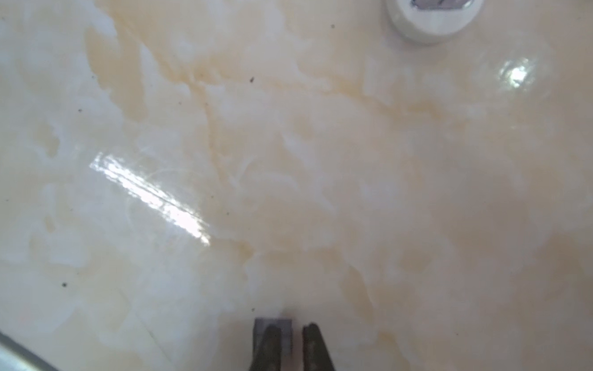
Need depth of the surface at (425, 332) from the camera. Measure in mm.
104
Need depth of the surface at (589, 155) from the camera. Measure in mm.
98
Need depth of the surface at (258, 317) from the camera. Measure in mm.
101
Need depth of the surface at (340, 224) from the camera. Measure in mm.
98
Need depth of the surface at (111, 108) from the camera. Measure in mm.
92
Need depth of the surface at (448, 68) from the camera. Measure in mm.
94
